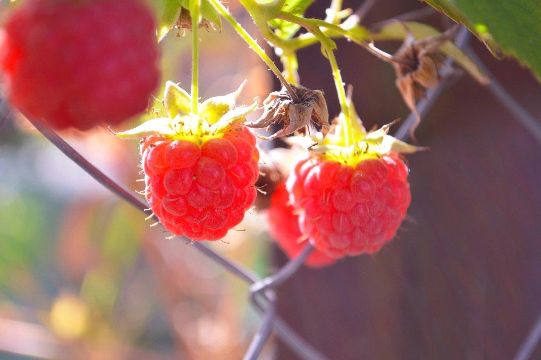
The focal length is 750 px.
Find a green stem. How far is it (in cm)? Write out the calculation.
Position in the image: (343, 33)
Edges: (280, 11), (411, 64)
Apparent size = sqrt((411 - 280)^2 + (64 - 11)^2) = 141 px
Real size ≈ 2.2 cm
Distance = focal length * real size / apparent size = 750 * 2.2 / 141 = 11.7 cm
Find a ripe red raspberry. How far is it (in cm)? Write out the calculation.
Position in the image: (350, 202)
Edges: (292, 204), (409, 200)
Apparent size = sqrt((409 - 292)^2 + (204 - 200)^2) = 117 px
Real size ≈ 1.9 cm
Distance = focal length * real size / apparent size = 750 * 1.9 / 117 = 12.2 cm
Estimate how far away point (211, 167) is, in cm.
10.9
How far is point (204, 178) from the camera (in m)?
0.109
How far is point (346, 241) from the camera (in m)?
0.123
